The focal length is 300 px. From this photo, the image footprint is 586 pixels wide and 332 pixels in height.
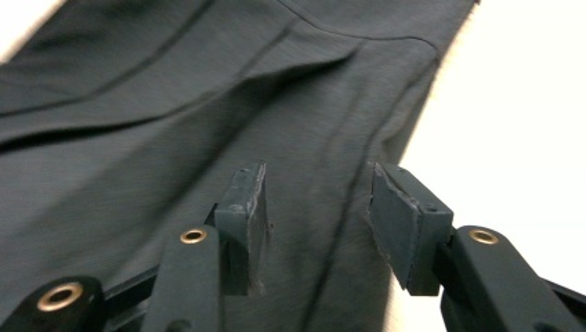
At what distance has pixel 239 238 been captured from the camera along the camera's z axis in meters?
0.07

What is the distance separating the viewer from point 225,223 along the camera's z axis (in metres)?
0.07

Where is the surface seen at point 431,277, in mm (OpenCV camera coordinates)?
(33, 27, 71)

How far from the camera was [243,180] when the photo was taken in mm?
88

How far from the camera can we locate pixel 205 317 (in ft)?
0.16

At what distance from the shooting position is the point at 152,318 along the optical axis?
0.154 feet

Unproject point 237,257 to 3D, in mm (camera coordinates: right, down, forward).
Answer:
(-13, 22, 73)

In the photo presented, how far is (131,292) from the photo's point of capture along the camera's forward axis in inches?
2.52

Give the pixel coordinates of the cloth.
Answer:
(172, 104)

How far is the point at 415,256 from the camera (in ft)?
0.23

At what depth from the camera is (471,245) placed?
62mm
